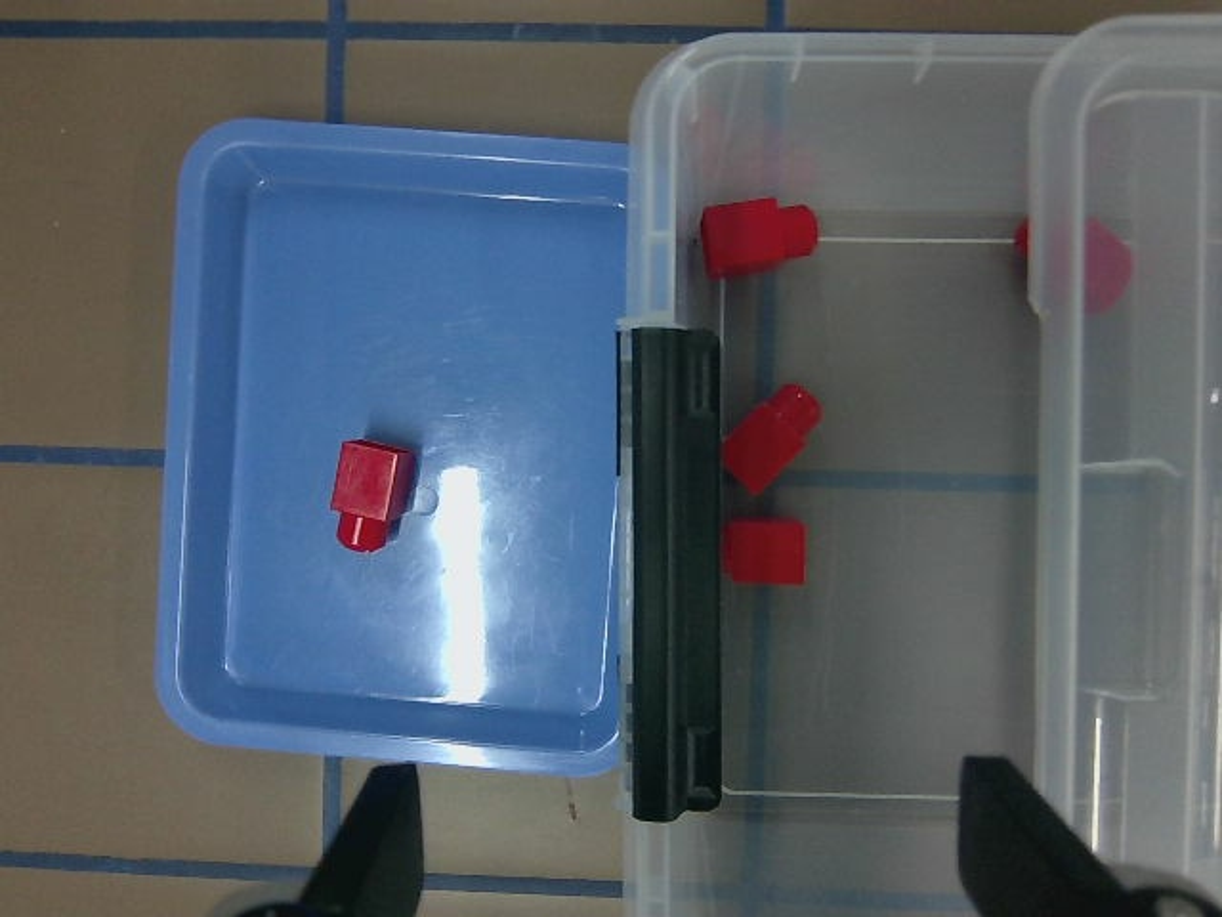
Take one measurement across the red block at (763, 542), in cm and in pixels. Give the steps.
Physical span ~ 3.1 cm
Opposite edges: (763, 520), (763, 583)
Span in pixels = 583 - 520 = 63 px
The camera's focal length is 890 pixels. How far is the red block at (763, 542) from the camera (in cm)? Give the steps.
Distance = focal length * physical span / span in pixels = 890 * 3.1 / 63 = 43.8 cm
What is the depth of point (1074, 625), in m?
0.275
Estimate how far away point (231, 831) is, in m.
0.489
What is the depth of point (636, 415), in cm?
27.1
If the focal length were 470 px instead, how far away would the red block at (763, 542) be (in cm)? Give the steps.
Distance = focal length * physical span / span in pixels = 470 * 3.1 / 63 = 23.1 cm
